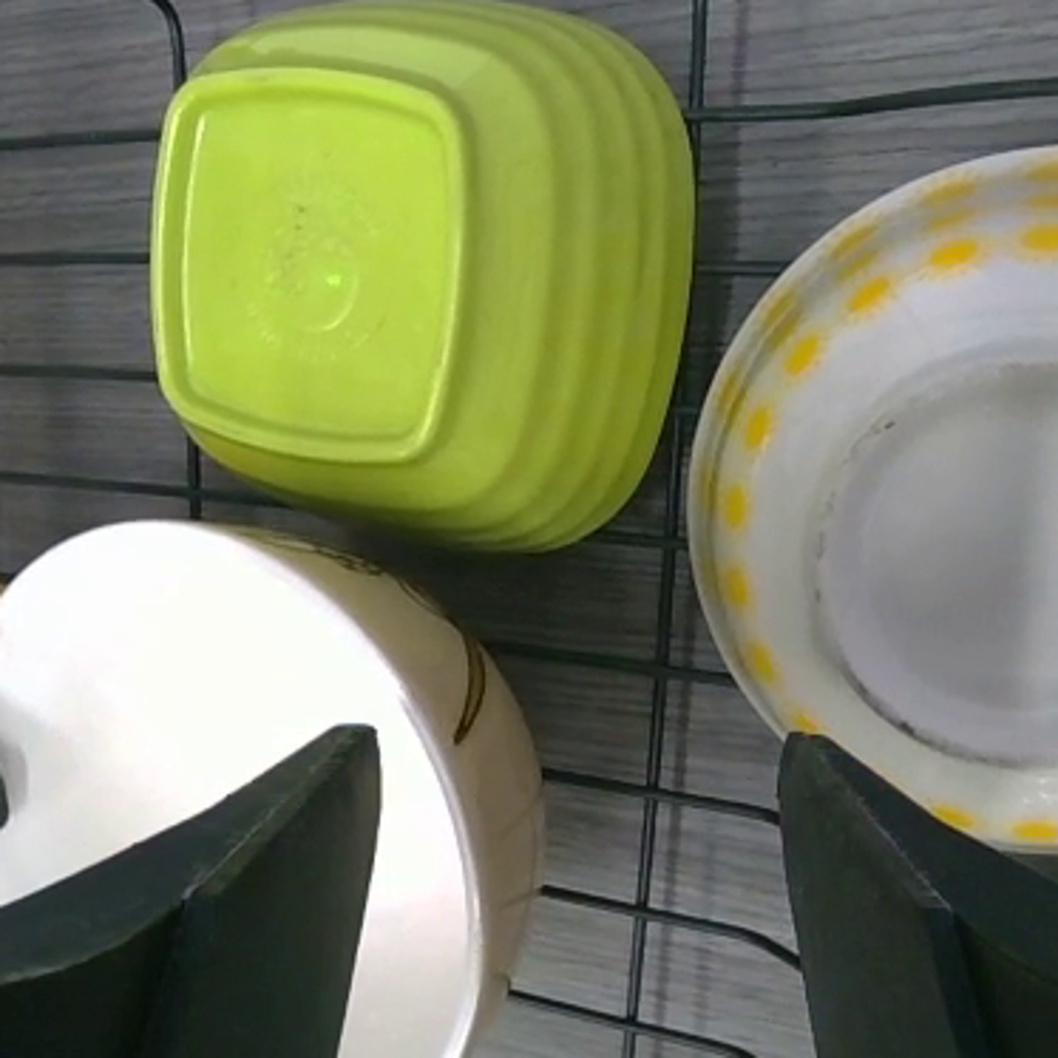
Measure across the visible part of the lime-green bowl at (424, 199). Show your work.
True span ~ 9.1 cm
Opposite edges: (157, 232), (686, 299)
Span in pixels = sqrt((686 - 157)**2 + (299 - 232)**2) = 533 px
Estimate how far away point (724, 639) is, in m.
0.178
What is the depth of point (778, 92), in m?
0.216
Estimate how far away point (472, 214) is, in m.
0.168
